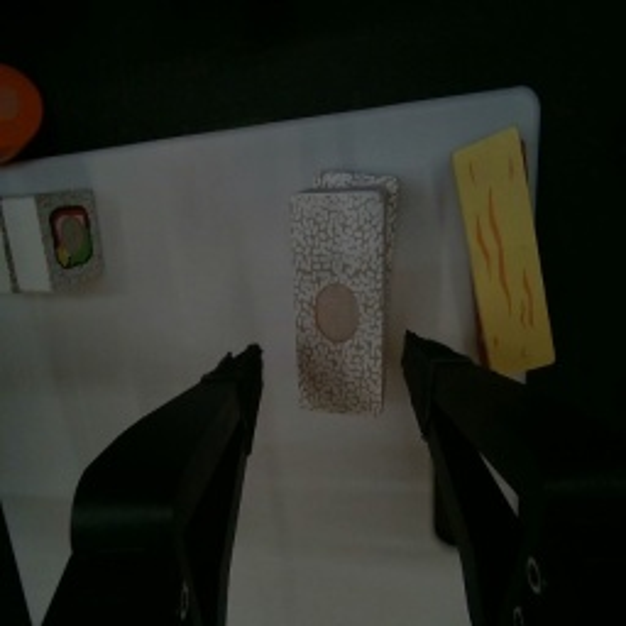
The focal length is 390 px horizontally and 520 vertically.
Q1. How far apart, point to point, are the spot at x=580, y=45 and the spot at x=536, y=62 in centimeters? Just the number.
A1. 1.6

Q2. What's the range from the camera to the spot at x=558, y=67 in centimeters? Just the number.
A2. 15.2

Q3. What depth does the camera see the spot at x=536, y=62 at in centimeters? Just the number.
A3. 15.3

